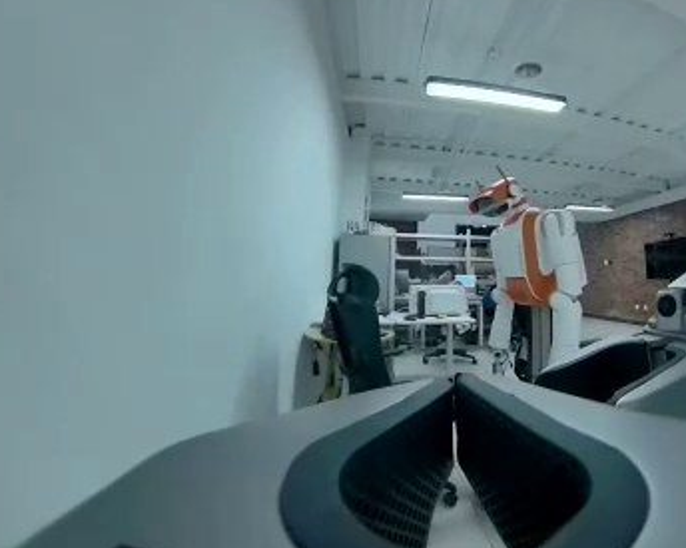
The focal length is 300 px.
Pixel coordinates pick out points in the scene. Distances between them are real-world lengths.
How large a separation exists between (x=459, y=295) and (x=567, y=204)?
137.16 inches

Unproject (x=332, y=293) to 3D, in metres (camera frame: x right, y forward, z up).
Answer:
(-0.048, 1.348, -0.086)

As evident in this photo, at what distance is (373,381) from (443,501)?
0.688 metres

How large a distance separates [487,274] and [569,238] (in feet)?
13.219

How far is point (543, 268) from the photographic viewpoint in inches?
38.07

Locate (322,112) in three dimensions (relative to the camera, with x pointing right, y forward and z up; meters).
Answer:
(-0.208, 2.071, 1.152)

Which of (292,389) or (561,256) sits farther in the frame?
(292,389)

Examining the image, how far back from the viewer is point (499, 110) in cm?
239.4

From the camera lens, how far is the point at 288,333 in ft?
5.667

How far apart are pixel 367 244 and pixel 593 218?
14.670 ft

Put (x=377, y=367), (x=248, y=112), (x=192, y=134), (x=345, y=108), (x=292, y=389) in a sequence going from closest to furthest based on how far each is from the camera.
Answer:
(x=192, y=134) < (x=248, y=112) < (x=377, y=367) < (x=292, y=389) < (x=345, y=108)

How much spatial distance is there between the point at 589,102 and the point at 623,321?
394.4 centimetres

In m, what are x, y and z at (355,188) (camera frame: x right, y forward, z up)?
(0.120, 3.429, 0.977)

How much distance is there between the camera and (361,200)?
344.1 cm

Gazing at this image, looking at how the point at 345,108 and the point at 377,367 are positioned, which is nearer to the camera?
the point at 377,367

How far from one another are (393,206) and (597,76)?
3391mm

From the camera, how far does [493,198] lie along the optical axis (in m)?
1.040

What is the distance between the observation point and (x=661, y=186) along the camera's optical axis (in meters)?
2.848

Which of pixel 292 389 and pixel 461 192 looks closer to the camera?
pixel 292 389

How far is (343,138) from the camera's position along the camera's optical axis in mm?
3109

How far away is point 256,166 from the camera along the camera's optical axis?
1.201 meters

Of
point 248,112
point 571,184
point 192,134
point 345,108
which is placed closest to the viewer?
point 192,134

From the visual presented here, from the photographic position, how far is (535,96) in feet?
5.425
